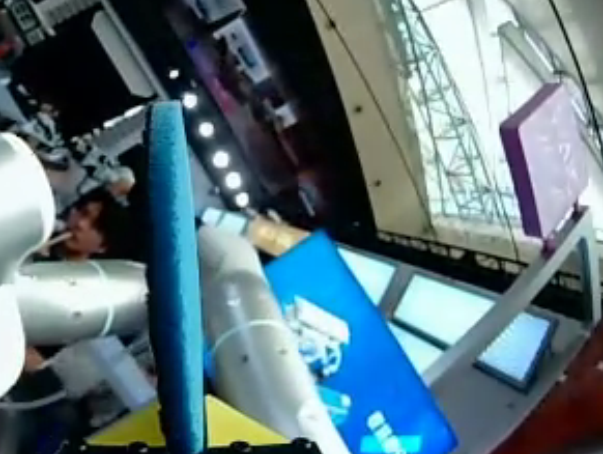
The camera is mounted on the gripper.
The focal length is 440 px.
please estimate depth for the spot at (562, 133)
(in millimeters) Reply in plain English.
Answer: The spot at (562, 133) is at a depth of 1952 millimeters.
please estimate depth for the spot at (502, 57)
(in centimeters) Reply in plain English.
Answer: From where the picture was taken, the spot at (502, 57) is about 490.1 centimeters away.
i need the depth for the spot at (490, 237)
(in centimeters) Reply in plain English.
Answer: The z-distance from the camera to the spot at (490, 237) is 516.4 centimeters.
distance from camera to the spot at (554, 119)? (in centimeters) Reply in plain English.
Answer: Seen from the camera, the spot at (554, 119) lies at a depth of 190.5 centimeters.
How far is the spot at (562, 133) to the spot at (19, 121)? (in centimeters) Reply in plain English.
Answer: A string stretched from the spot at (562, 133) to the spot at (19, 121) would measure 441.4 centimeters.
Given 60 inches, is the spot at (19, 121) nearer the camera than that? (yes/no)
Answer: no
